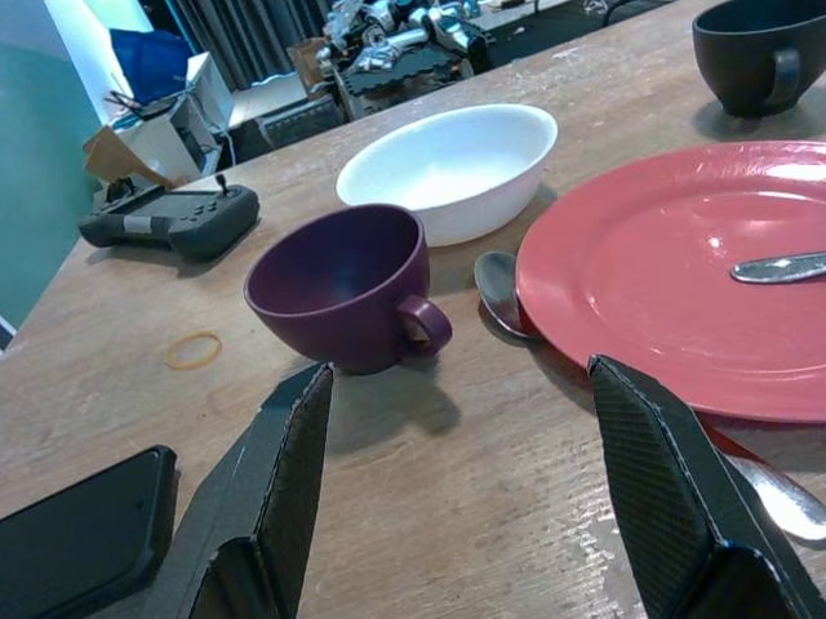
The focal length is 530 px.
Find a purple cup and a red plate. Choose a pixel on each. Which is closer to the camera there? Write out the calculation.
Purple cup: pixel (340, 286), depth ≈ 31.4 cm
Red plate: pixel (624, 265), depth ≈ 28.3 cm
Compare the depths: 28.3 < 31.4
Answer: red plate
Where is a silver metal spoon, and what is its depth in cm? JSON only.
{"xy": [781, 270], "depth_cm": 24.6}
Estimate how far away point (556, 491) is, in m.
0.203
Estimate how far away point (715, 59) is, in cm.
36.8
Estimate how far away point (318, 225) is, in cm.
31.2
